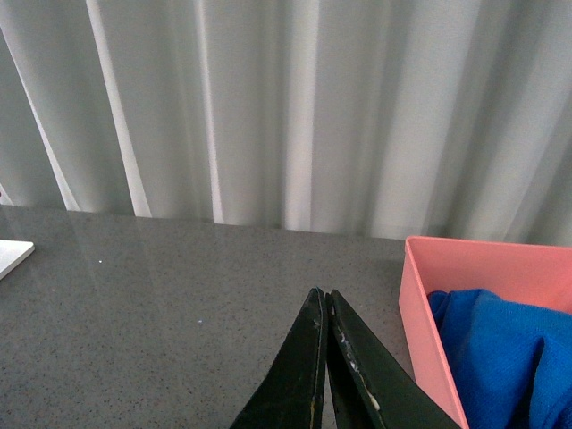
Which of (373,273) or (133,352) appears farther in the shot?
(373,273)

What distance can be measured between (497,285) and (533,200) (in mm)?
194

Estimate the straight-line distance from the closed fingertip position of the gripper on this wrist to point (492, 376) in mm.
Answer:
277

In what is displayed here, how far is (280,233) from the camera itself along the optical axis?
2.157 ft

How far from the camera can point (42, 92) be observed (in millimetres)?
573

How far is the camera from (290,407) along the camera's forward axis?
0.196 ft

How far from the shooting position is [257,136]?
23.96 inches

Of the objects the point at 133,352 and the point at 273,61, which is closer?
the point at 133,352

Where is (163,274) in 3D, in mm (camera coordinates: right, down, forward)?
(-192, 87, 553)

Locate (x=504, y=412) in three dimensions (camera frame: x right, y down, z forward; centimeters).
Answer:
(18.4, 16.3, 29.6)

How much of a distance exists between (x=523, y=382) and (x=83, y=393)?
42.7cm

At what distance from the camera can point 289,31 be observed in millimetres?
515

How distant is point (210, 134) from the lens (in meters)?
0.580

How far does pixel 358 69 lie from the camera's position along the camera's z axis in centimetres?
52.2

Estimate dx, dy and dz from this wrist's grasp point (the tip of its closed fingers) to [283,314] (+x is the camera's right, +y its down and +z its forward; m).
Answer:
(-0.011, 0.108, 0.387)

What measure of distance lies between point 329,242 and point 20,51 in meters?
0.572

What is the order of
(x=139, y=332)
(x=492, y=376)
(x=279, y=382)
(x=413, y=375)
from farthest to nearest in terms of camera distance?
1. (x=139, y=332)
2. (x=413, y=375)
3. (x=492, y=376)
4. (x=279, y=382)

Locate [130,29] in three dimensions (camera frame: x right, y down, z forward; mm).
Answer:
(-228, -277, 517)

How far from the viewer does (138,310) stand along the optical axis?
488 mm

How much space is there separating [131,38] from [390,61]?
1.266 ft

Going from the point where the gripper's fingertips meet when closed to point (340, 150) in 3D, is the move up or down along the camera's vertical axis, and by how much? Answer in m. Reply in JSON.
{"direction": "up", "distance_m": 0.135}

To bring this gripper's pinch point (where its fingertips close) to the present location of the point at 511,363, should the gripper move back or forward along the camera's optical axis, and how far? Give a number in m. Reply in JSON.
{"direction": "forward", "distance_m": 0.182}

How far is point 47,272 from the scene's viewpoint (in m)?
0.554

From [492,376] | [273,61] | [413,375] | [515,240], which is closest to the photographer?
[492,376]

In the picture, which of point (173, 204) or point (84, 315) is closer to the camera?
point (84, 315)

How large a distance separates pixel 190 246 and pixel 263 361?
270 mm

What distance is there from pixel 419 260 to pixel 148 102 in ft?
1.598
